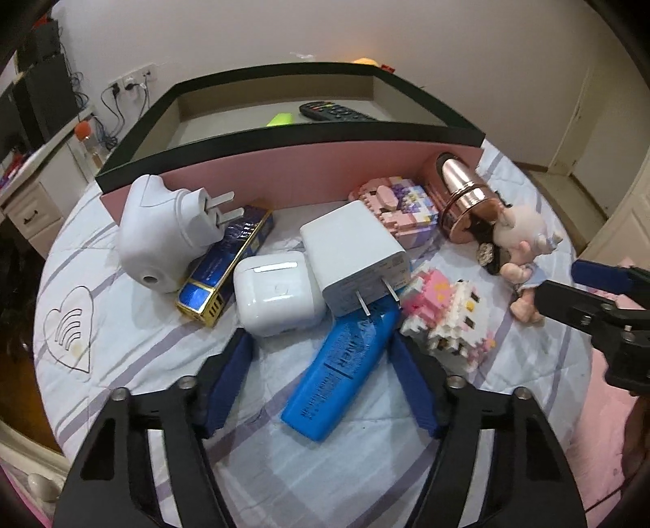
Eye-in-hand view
At what distance from the camera does the spot at (421, 223) appear in mm?
Answer:
around 136 millimetres
How far is the spot at (421, 223) located from the spot at (346, 56) in mm?
Answer:
around 1174 millimetres
I want to know how far the spot at (346, 56) is from the camera. Use mm.
Answer:
around 837 millimetres
Which is closer to where the photo was taken from, the spot at (478, 105) or the spot at (380, 351)?
Answer:
the spot at (380, 351)
Let me check the distance from the spot at (256, 288) to the spot at (380, 351). Use mm.
Answer:
around 62 millimetres
Compute the depth of the spot at (256, 288) in camera coordinates. Use mm.
Answer:
around 111 millimetres
I'd like to know the distance between the spot at (478, 105) and the spot at (380, 445). Use mm.
Answer:
around 1867 millimetres
